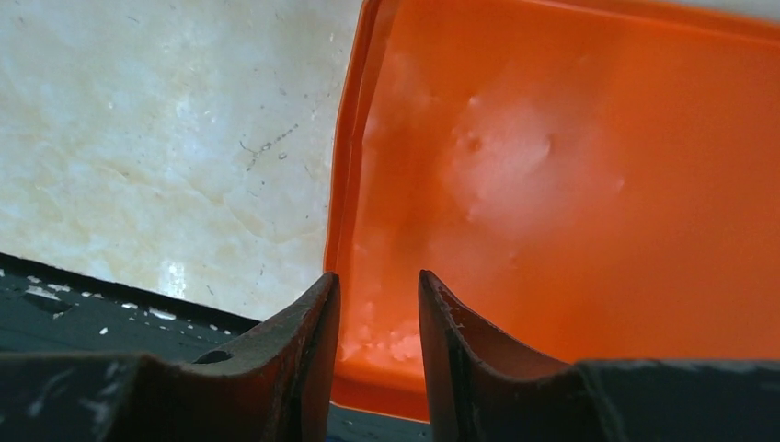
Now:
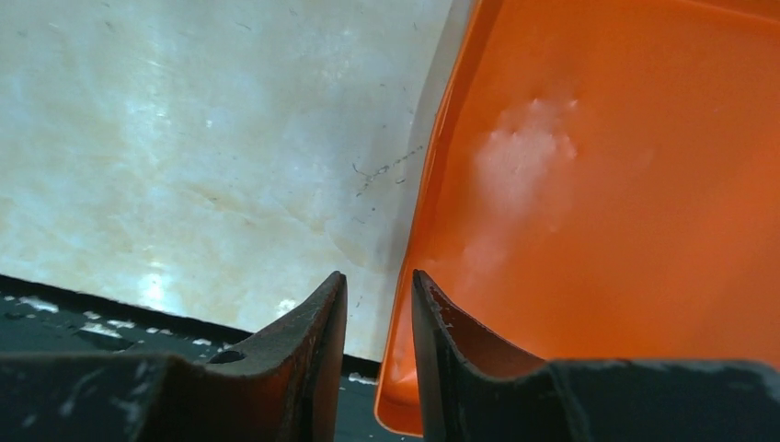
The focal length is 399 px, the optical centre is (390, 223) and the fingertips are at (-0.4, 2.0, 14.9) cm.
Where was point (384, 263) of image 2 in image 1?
[280, 233]
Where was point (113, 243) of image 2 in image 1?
[46, 213]
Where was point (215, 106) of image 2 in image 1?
[117, 90]
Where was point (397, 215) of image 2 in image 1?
[285, 189]
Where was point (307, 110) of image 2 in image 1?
[195, 94]
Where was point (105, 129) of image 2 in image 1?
[28, 111]
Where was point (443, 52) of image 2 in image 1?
[304, 38]
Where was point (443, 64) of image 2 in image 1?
[308, 51]
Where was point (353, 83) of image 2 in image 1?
[231, 68]
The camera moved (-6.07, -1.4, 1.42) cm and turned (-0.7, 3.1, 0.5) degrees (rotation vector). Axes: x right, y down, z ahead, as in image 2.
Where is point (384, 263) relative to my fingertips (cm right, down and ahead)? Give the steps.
Same point in image 1: (280, 233)
Lens distortion: small
Corrected for the turn = (280, 233) rotated by (0.7, -3.1, -0.5) degrees = (256, 229)
Shift in x = 256 − 384 = -128 px
Pixels from centre = 256 − 390 = -134 px
Depth = (focal length × move right − pixels from centre × move ahead) ÷ shift = (399 × (-6.07) − (-134) × 1.42) ÷ (-128) = (-2421.93 − (-190.28)) ÷ (-128) = -2231.65 ÷ (-128) = 17.4 cm
Right of the camera = (x − centre x) × depth ÷ focal length = (384 − 390) × 17.4 ÷ 399 = -0.3 cm
Down from the camera = (y − centre y) × depth ÷ focal length = (263 − 223) × 17.4 ÷ 399 = 1.7 cm
Offset = (right, down, depth) − fingertips = (-0.3, 1.7, 17.4) − (-0.4, 2.0, 14.9) = (0.1, -0.3, 2.5) cm
Between the fingers? no
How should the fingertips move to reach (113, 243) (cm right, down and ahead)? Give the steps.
Same point in image 1: (46, 213)
Lens distortion: small
Corrected for the turn = (46, 213) rotated by (0.7, -3.1, -0.5) degrees = (6, 211)
Shift in x = 6 − 113 = -107 px
Pixels from centre = 6 − 390 = -384 px
Depth = (focal length × move right − pixels from centre × move ahead) ÷ shift = (399 × (-6.07) − (-384) × 1.42) ÷ (-107) = (-2421.93 − (-545.28)) ÷ (-107) = -1876.65 ÷ (-107) = 17.5 cm
Right of the camera ≈ -12.3 cm
Down from the camera ≈ 0.9 cm
Offset = (right, down, depth) − fingertips = (-12.3, 0.9, 17.5) − (-0.4, 2.0, 14.9) = (-11.9, -1.1, 2.6) cm
Between the fingers? no
